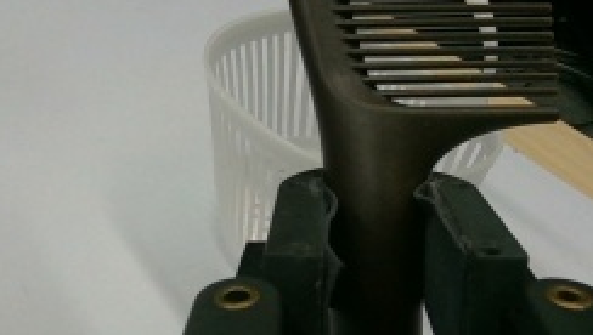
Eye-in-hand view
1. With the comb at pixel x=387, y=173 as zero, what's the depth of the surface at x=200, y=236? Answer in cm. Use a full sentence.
Behind the comb at pixel x=387, y=173, at a greater camera distance, sits the surface at x=200, y=236, by 20.1 cm.
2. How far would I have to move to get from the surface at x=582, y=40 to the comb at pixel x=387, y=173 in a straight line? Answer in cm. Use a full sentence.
The surface at x=582, y=40 and the comb at pixel x=387, y=173 are 188.2 cm apart.
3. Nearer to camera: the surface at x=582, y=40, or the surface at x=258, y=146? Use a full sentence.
Checking the surface at x=582, y=40 against the surface at x=258, y=146, the one with less depth is the surface at x=258, y=146.
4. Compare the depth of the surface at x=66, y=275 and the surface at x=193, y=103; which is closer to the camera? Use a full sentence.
From the camera's viewpoint, the closer of the surface at x=66, y=275 and the surface at x=193, y=103 is the surface at x=66, y=275.
